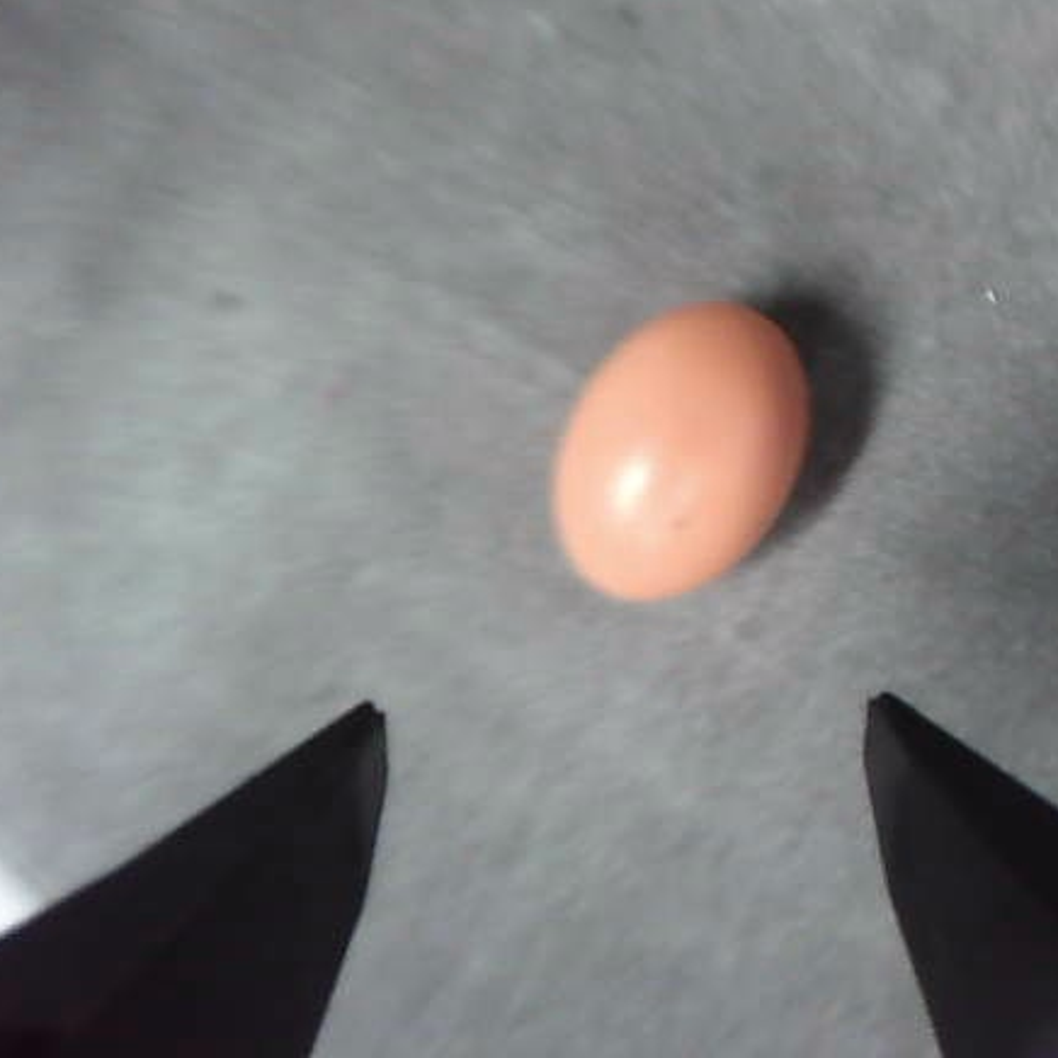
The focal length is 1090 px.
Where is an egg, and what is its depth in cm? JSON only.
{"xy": [683, 447], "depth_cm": 19.0}
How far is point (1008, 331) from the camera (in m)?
0.21
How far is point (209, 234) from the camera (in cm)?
28.2
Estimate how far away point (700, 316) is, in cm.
20.1
